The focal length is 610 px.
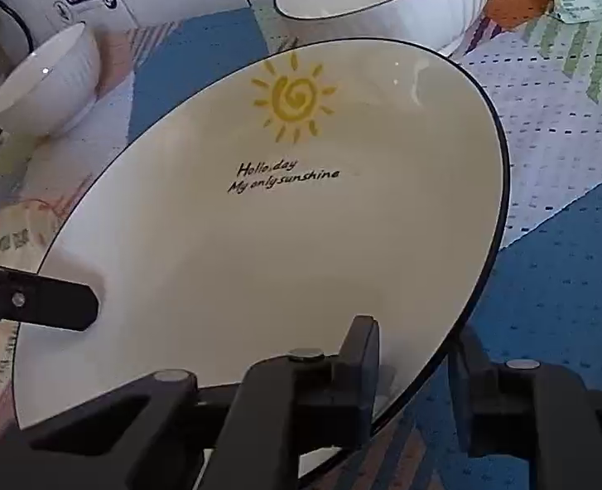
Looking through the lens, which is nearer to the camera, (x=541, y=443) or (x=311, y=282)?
(x=541, y=443)

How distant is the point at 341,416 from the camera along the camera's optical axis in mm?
97

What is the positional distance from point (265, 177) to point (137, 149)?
0.213ft

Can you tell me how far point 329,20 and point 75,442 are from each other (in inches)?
9.11

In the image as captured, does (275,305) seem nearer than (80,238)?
Yes

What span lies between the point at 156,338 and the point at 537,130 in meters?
0.174

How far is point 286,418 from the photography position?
0.082 metres

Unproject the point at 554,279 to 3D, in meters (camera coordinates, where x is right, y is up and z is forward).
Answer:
(0.086, -0.013, 0.199)

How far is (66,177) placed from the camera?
451 mm

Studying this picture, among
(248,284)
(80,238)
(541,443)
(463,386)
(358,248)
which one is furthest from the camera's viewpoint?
(80,238)

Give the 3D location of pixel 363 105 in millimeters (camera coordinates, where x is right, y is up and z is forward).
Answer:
(21, 48, 211)

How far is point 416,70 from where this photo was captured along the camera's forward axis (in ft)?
0.632

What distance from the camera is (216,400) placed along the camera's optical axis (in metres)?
0.095

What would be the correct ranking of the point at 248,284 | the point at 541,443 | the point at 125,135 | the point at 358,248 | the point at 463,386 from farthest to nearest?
the point at 125,135, the point at 248,284, the point at 358,248, the point at 463,386, the point at 541,443

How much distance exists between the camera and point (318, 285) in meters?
0.194

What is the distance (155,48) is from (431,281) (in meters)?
0.429

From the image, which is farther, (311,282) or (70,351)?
(70,351)

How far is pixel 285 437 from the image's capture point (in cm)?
7.7

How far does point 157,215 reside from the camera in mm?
249

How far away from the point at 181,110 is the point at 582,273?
17.4 centimetres

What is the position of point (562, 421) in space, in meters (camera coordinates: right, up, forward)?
(0.034, -0.024, 0.074)

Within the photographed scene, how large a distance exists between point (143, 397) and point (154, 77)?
0.430 m

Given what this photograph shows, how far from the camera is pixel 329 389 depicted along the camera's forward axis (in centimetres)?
10.2
